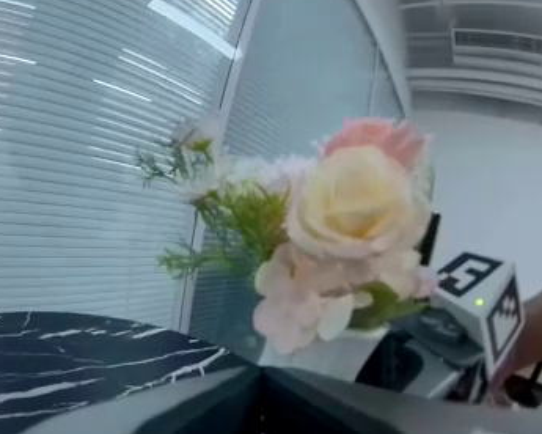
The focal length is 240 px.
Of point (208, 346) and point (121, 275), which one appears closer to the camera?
point (208, 346)

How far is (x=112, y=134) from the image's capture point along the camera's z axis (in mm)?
466

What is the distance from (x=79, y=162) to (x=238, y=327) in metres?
0.770

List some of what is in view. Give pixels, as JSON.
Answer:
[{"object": "flowers", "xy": [354, 230]}]

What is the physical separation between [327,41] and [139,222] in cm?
121.7

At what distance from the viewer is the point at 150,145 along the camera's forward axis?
21.46 inches

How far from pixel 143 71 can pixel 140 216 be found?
1.180 ft

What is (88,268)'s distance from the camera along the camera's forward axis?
45.2 centimetres

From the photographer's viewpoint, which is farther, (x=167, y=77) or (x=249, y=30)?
(x=249, y=30)

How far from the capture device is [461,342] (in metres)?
0.135

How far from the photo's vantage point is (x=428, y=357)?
13.5 cm

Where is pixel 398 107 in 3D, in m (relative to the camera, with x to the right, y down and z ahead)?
(1.274, -1.115, 2.196)

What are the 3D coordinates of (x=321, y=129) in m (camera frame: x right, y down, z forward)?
(0.248, -0.430, 1.148)

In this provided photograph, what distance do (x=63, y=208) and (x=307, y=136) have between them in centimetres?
95.6

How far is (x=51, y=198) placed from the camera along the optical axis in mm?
379

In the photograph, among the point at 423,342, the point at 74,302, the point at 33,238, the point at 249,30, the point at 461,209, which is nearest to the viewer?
the point at 423,342

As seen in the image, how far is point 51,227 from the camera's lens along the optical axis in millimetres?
382

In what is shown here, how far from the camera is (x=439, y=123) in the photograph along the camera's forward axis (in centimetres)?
235.8
